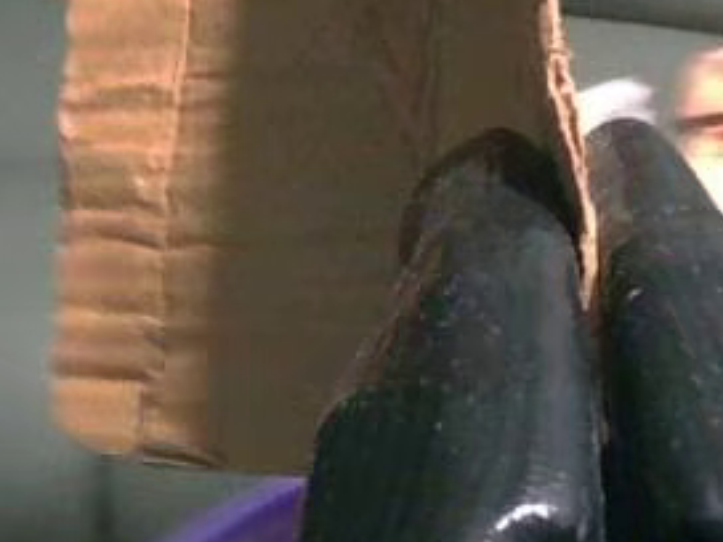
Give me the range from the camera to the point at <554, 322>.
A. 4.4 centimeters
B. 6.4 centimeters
B. 6.4 centimeters
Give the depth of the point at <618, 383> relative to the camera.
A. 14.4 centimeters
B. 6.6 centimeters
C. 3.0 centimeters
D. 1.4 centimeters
B. 6.6 centimeters
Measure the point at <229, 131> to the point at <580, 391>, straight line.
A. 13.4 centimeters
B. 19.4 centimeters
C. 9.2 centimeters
C. 9.2 centimeters
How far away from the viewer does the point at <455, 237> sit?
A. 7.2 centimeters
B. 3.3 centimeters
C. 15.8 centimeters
A. 7.2 centimeters
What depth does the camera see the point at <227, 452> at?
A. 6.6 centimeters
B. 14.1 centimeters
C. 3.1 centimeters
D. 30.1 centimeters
B. 14.1 centimeters
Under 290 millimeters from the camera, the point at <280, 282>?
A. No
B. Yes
B. Yes
